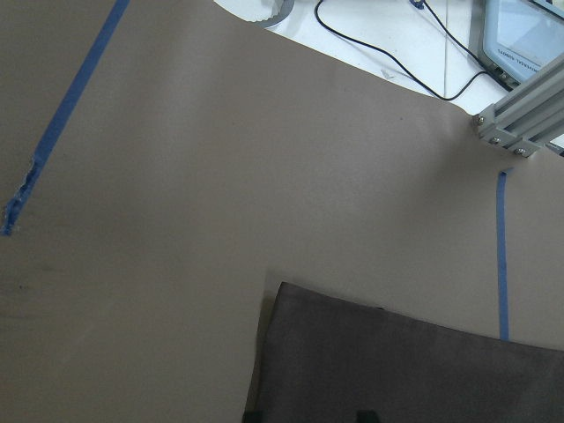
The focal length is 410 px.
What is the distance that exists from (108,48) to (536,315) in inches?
17.45

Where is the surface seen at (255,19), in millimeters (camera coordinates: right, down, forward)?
(-35, -252, 531)

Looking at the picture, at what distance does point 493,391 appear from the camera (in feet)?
1.104

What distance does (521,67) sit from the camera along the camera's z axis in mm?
648

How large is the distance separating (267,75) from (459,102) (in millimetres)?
358

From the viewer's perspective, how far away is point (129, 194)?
0.976 feet

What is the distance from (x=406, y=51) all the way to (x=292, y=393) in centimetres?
51.9

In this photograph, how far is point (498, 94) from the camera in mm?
637

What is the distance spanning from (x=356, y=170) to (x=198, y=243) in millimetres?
158

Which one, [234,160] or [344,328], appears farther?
[234,160]

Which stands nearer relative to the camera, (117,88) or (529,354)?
(117,88)

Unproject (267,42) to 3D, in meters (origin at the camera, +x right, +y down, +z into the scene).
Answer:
(-0.014, -0.163, 0.390)

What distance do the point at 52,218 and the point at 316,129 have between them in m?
0.224

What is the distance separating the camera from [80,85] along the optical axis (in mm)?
315

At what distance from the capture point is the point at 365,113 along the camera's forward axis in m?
0.398

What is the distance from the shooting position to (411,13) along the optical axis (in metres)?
0.642

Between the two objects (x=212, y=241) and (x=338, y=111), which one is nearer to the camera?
(x=212, y=241)

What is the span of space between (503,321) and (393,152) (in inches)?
7.13

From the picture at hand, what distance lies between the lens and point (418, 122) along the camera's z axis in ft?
1.367

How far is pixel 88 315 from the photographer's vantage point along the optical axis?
10.32 inches

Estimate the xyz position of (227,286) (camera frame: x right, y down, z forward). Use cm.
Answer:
(-4.0, 5.3, 29.7)

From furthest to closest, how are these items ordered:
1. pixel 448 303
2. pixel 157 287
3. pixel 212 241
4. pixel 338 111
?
pixel 338 111 > pixel 448 303 > pixel 212 241 > pixel 157 287

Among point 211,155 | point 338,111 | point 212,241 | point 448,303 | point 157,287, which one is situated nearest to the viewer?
point 157,287
